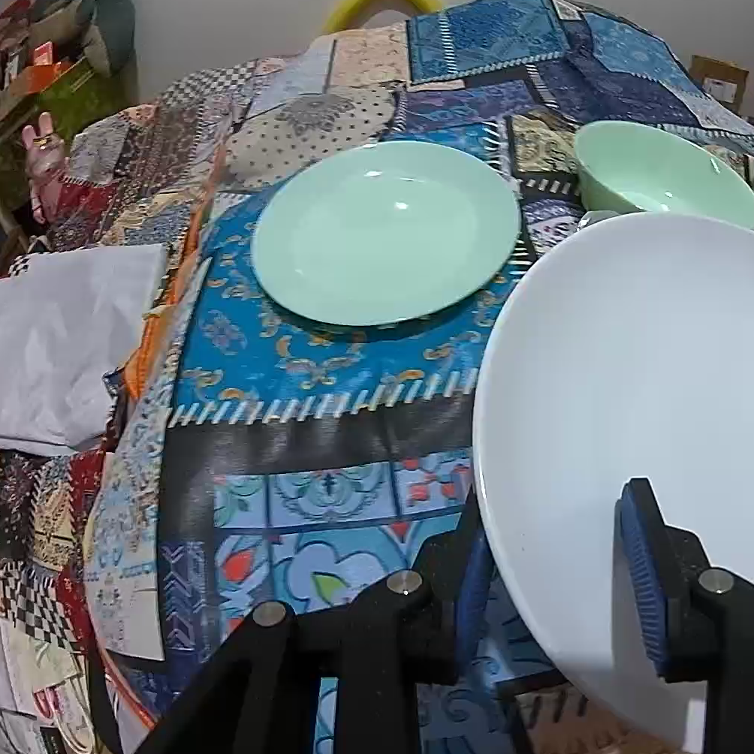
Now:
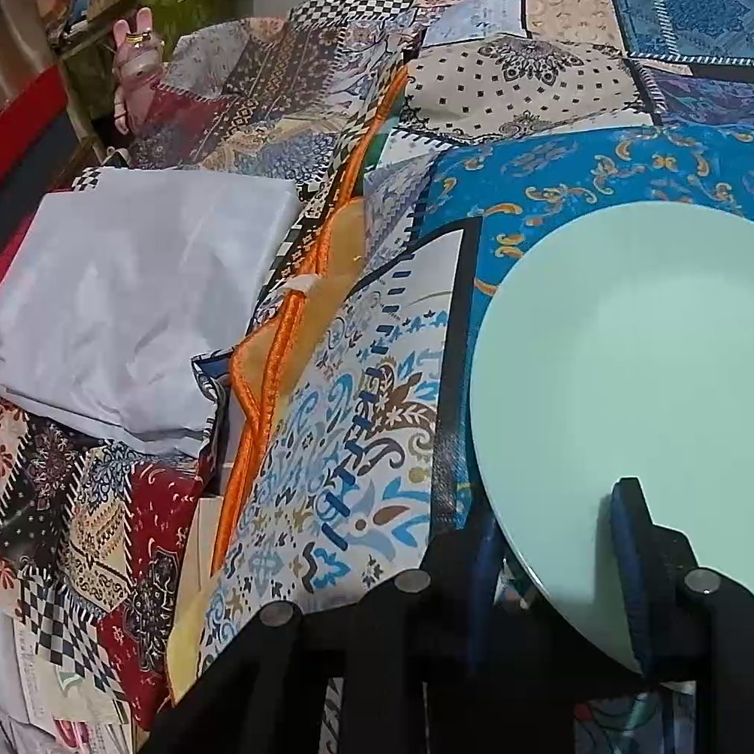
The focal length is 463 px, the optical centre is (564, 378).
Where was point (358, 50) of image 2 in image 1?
[214, 122]
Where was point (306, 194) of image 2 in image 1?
[171, 252]
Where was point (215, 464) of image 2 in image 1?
[118, 435]
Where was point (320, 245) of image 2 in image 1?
[173, 287]
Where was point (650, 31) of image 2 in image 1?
[434, 57]
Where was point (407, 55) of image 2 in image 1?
[235, 127]
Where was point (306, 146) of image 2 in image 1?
[173, 214]
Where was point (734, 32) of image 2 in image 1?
[508, 38]
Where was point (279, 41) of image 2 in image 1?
[153, 124]
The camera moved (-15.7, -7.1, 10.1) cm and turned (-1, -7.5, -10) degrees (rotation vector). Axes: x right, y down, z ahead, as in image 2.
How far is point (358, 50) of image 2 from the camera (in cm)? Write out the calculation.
Match in image 1: (214, 122)
Lens distortion: too large to triangulate
Depth ≈ 54.0 cm
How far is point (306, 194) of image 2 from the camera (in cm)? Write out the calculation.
Match in image 1: (171, 252)
Lens distortion: too large to triangulate
Depth ≈ 36.3 cm
